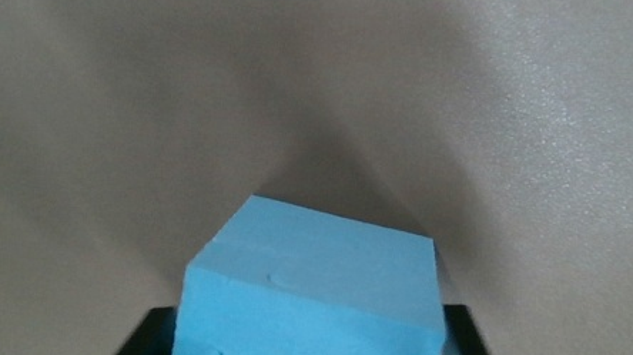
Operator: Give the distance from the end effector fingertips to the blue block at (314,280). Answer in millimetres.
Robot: 50 millimetres.
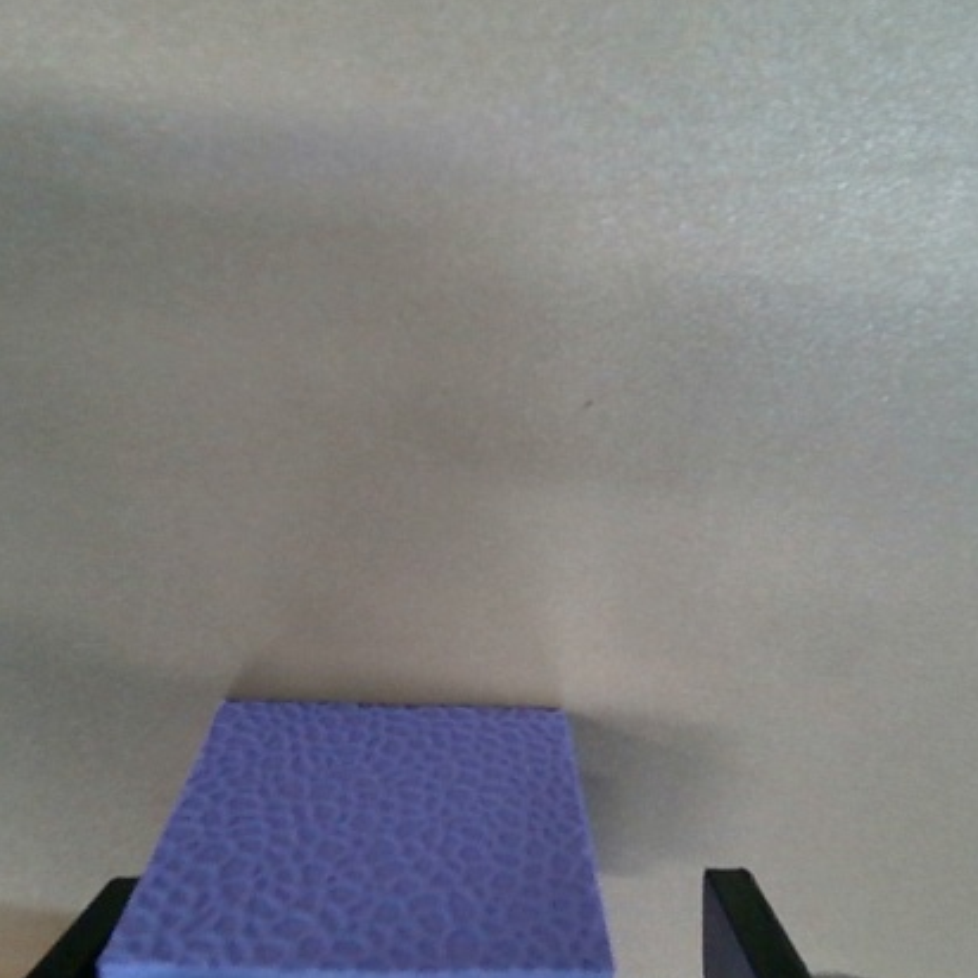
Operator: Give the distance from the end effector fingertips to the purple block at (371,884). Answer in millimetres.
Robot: 49 millimetres.
